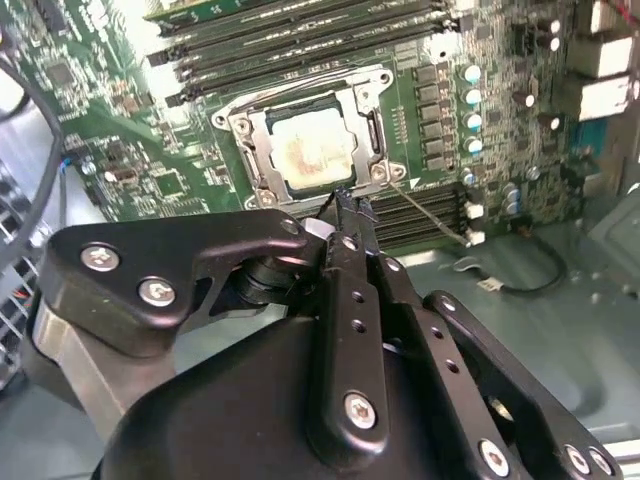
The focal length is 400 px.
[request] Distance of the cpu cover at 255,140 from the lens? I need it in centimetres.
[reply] 22 cm
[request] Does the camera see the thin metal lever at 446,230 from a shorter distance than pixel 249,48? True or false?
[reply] false
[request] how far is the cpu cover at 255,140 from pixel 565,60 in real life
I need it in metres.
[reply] 0.17 m
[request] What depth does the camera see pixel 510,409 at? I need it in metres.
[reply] 0.09 m
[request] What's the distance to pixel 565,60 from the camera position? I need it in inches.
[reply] 8 in
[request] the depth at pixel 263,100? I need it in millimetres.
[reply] 216 mm
